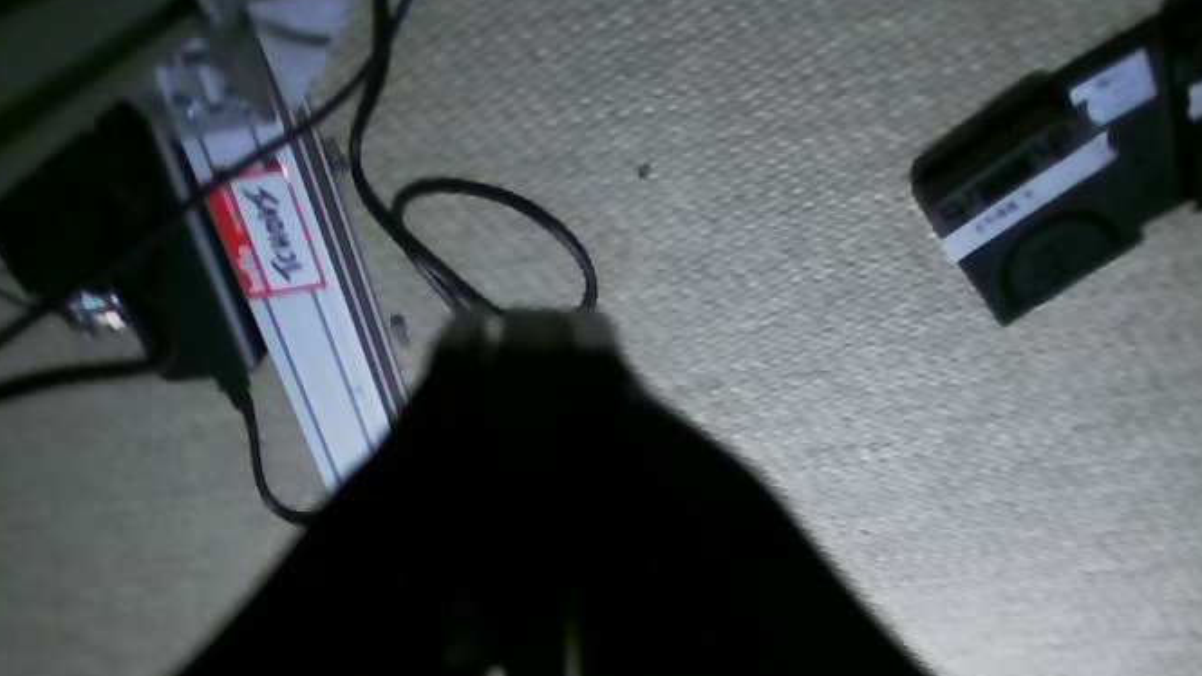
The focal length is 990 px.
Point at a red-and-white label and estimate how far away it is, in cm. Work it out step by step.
Location: (255, 206)
Opposite edges: (246, 174), (287, 294)
Span in pixels = sqrt((287 - 246)**2 + (294 - 174)**2) = 127 px
Real span ~ 7.4 cm
Depth = focal length * real span / span in pixels = 990 * 7.4 / 127 = 57.7 cm
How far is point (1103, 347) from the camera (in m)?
0.683
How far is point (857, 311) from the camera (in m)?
0.674
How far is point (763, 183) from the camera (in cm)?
62.7
